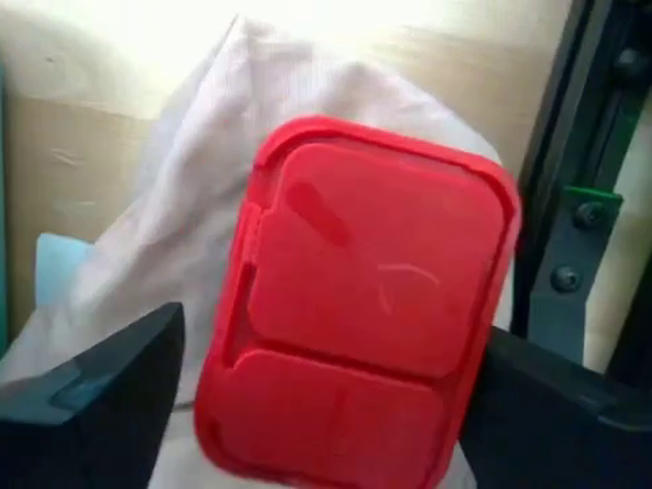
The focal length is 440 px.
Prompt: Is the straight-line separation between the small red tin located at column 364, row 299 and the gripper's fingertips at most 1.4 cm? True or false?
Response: false

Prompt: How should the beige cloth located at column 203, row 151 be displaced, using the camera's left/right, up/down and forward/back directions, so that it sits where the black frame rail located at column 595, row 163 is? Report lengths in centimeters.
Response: right by 12.6 cm, then down by 0.6 cm, then back by 1.1 cm

